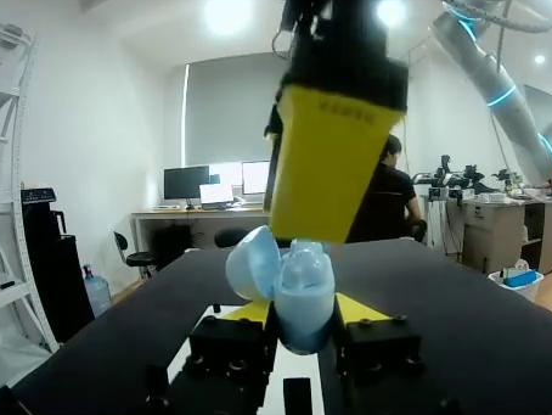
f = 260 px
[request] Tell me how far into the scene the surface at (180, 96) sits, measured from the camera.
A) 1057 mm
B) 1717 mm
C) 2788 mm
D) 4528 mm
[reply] C)
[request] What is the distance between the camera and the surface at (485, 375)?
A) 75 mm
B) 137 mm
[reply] B)
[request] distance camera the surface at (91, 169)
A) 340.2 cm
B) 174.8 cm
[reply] B)
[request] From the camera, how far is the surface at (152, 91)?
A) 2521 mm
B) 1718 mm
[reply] A)
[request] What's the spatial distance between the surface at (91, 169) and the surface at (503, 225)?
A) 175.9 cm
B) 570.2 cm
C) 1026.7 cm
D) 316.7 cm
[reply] D)
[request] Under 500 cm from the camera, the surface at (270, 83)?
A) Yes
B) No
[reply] A)
